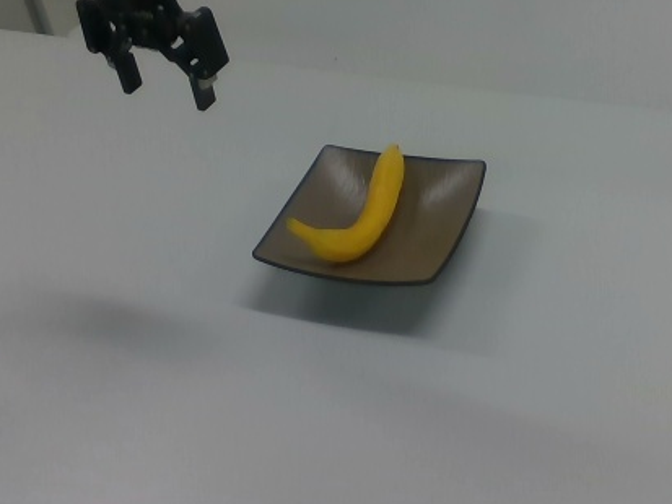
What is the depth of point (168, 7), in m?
0.882
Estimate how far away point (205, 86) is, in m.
0.920
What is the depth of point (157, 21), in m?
0.891
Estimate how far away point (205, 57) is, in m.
0.886
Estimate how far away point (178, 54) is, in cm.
90.1
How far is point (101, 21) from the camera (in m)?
0.947
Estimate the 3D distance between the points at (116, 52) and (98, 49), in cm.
2.3
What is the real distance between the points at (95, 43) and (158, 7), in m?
0.108
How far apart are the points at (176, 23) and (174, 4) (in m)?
0.018
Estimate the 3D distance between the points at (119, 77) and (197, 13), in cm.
13.9
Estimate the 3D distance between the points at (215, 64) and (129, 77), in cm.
12.2
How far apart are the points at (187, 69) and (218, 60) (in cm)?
3.0
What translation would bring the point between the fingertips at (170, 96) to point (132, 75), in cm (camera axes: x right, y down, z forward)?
-4.0, -2.1, 1.2
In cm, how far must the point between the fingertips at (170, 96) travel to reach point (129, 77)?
4.7
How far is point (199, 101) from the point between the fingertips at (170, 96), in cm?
5.0
